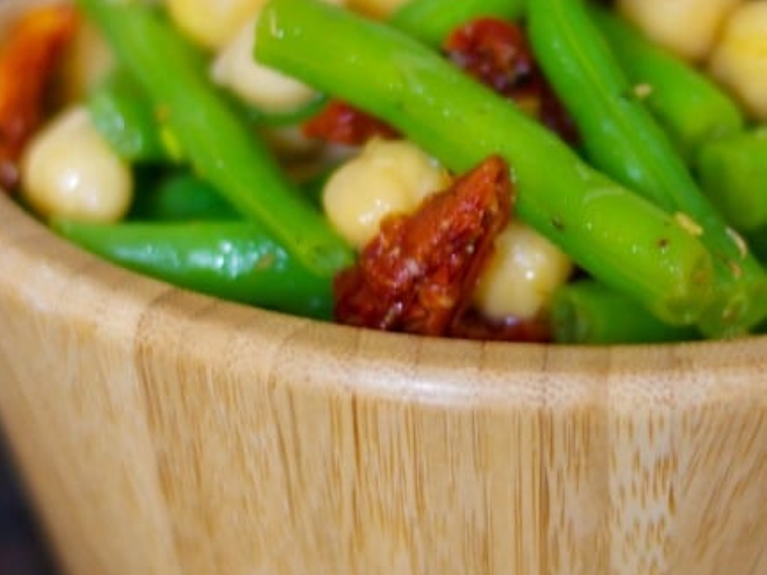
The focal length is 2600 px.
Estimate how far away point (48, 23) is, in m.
0.30
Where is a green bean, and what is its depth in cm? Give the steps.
Position in the image: (487, 130)
Opposite edges: (270, 2), (711, 293)
Apparent size = √((711 - 270)² + (293 - 2)²) = 528 px
Real size ≈ 5.0 cm
Depth = focal length · real size / apparent size = 2600 · 5.0 / 528 = 24.6 cm
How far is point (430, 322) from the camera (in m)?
0.24
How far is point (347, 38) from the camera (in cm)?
25.4
